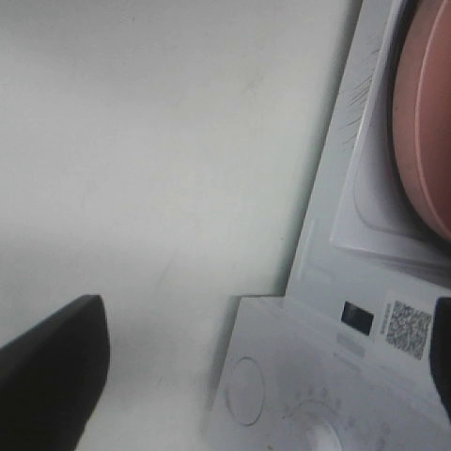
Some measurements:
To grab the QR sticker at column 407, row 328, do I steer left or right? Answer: Right.
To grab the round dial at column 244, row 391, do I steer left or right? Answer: Left.
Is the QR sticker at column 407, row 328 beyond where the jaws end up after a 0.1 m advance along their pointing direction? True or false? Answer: False.
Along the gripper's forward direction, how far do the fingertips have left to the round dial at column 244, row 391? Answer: 0.122 m.
